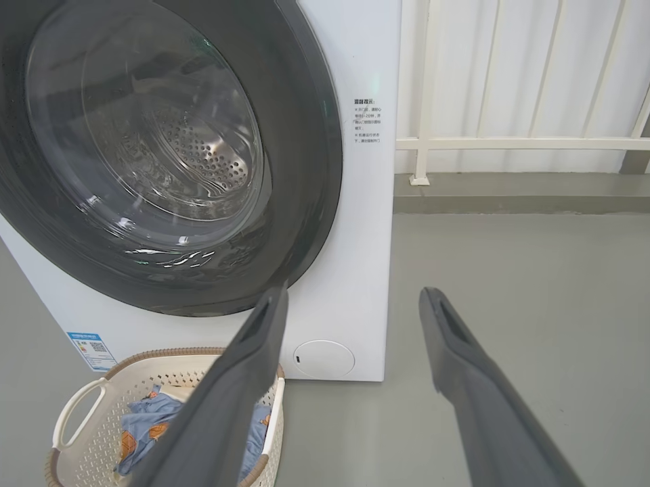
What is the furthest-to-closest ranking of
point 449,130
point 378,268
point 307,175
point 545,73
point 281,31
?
point 449,130, point 545,73, point 378,268, point 307,175, point 281,31

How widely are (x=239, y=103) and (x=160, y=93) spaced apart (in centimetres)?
10.8

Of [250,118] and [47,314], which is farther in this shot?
[47,314]

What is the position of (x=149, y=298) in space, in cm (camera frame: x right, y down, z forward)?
(-25.2, 7.9, 49.7)

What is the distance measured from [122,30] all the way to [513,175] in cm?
131.3

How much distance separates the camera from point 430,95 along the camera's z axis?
1.068 m

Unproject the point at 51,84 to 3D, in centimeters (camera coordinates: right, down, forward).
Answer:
(-32.5, -19.0, 40.0)

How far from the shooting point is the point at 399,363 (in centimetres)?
65.8

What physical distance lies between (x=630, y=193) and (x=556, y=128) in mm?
342

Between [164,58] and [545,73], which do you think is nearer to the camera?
[164,58]

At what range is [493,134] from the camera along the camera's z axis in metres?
1.163

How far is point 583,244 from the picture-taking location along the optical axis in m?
0.974

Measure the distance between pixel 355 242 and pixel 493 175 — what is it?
3.516 ft

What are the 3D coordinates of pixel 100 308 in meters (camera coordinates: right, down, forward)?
(-0.371, 0.108, 0.569)

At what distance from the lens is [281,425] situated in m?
0.462

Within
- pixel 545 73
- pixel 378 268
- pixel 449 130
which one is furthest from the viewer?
pixel 449 130

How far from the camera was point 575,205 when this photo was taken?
1140mm

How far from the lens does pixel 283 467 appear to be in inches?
20.22

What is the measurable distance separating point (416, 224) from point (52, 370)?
103.4cm

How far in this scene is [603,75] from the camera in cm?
96.3

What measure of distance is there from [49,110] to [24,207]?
0.132m

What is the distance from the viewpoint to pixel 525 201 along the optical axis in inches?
45.69

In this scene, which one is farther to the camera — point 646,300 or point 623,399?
point 646,300
